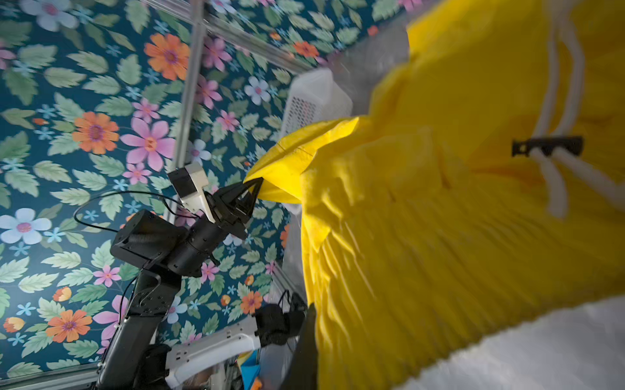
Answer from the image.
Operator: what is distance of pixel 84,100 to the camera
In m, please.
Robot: about 0.58 meters
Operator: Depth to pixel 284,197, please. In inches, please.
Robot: about 17 inches
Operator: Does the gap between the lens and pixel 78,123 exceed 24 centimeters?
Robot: yes
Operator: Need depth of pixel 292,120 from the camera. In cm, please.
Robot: about 73 centimeters
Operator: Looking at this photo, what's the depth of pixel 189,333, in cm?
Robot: about 77 centimeters
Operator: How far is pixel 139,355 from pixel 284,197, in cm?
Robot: about 36 centimeters
